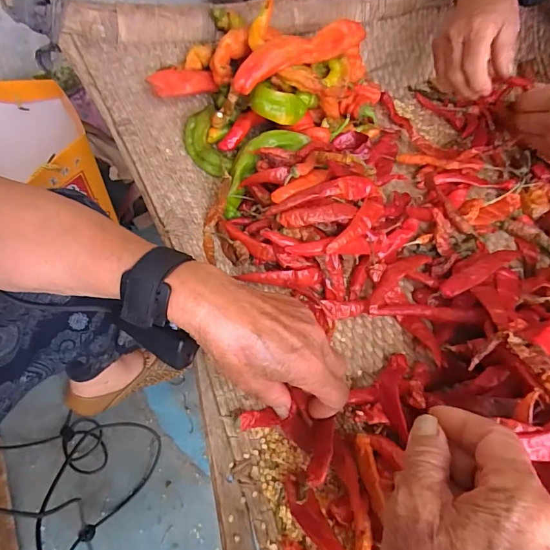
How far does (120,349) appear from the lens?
53.3cm

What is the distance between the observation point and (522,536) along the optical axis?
176 millimetres

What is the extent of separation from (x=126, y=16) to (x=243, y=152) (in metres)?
0.205

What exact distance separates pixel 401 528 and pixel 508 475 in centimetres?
5.3

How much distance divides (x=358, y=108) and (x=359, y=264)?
210mm

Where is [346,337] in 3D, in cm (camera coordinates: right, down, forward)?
(6.4, 5.8, 39.6)

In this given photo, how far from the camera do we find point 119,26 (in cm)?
44.3

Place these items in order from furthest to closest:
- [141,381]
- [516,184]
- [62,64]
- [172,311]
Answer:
1. [62,64]
2. [141,381]
3. [516,184]
4. [172,311]

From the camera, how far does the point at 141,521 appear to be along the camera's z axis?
61.8cm

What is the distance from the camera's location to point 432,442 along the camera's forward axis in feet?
0.742

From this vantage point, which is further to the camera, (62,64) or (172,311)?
(62,64)

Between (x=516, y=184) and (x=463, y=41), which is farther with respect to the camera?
(x=516, y=184)

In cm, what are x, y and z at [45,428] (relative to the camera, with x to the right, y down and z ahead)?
(-38.7, 25.8, 65.6)

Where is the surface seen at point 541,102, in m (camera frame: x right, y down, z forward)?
(0.243, -0.160, 0.417)

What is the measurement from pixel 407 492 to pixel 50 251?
0.811 ft

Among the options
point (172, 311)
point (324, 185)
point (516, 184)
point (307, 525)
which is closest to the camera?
point (172, 311)

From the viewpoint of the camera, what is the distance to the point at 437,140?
0.548 metres

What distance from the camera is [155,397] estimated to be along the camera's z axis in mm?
705

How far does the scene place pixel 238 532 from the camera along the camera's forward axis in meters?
0.290

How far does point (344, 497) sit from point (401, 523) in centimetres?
13.3

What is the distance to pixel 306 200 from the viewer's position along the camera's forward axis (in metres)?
0.381

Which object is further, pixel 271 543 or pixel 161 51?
pixel 161 51

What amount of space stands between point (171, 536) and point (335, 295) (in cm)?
48.6
